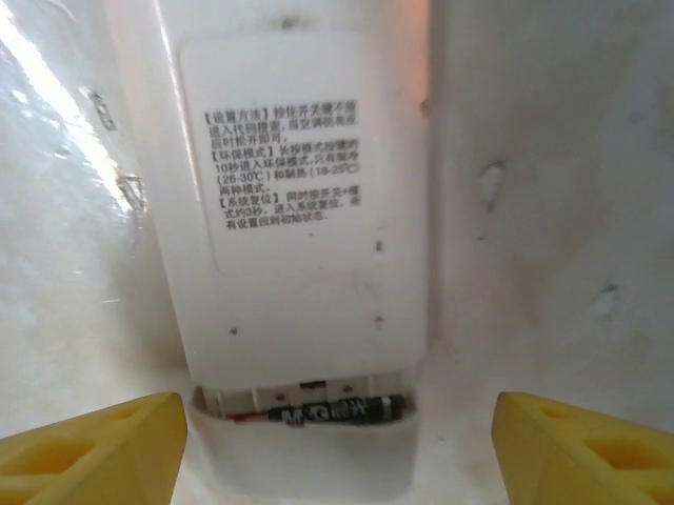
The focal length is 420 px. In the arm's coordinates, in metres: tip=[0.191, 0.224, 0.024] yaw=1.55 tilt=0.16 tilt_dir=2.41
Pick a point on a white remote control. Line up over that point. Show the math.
White remote control: at (306, 210)
Where the gripper would land: (339, 407)
Offset right in the picture ≈ -0.007 m
Offset up in the picture ≈ 0.047 m
Picture right, in the arm's axes = (cos(yaw), sin(yaw)) = (cos(1.55), sin(1.55)) = (0.021, 1.000)
Picture up, in the arm's axes = (-sin(yaw), cos(yaw)) = (-1.000, 0.021)
Move = offset right × picture right + offset up × picture up = -0.007 × (0.021, 1.000) + 0.047 × (-1.000, 0.021) = (-0.047, -0.006) m
Target = tip + move = (0.191, 0.224) + (-0.047, -0.006) = (0.144, 0.218) m
Length of the move = √((-0.047)² + (-0.006)²) = 0.047 m
Lined up to begin with (within 0.02 m)? 0.047 ≥ 0.02, so no
